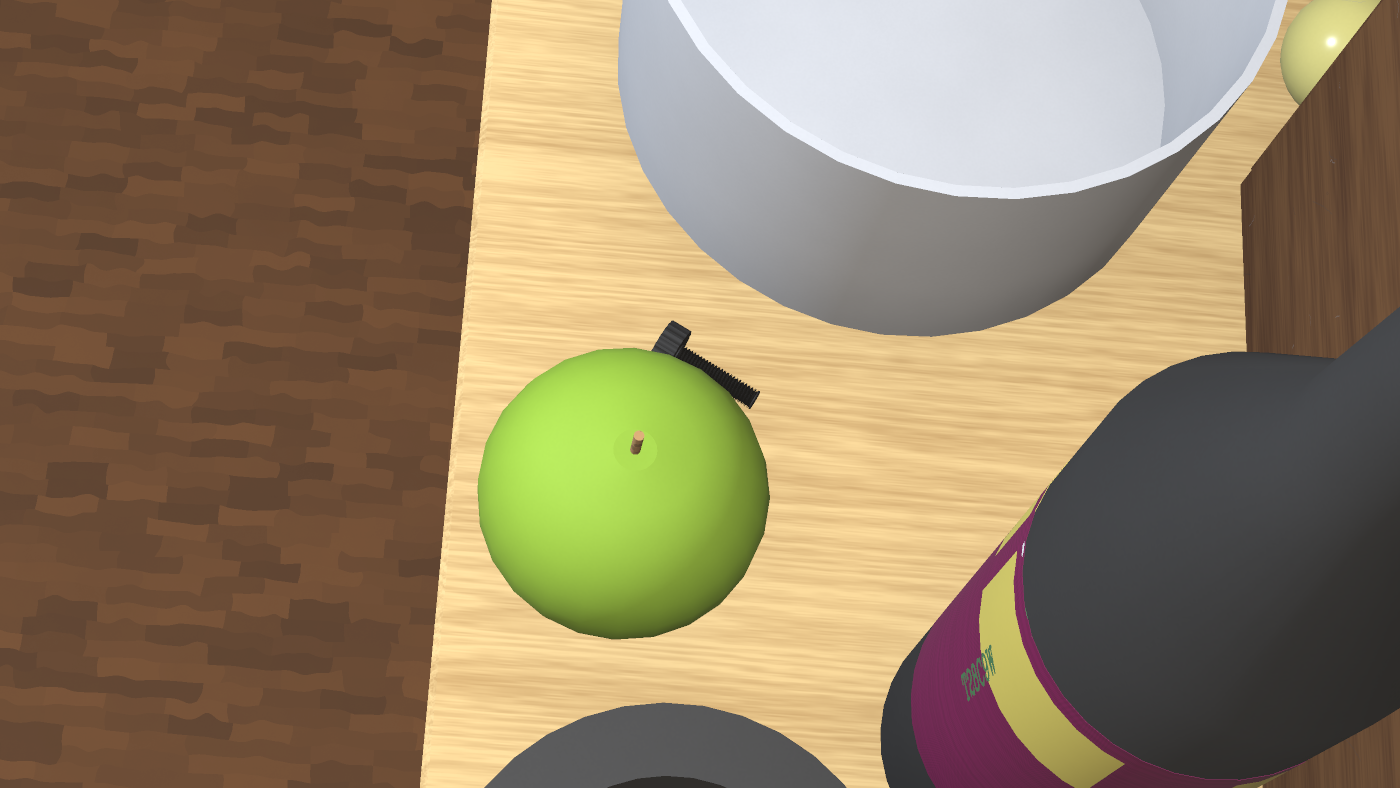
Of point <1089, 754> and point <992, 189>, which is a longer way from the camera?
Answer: point <992, 189>
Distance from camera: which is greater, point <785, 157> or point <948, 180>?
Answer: point <948, 180>
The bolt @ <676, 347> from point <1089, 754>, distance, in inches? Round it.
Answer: ~8 inches
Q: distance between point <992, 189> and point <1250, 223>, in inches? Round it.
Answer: ~5 inches
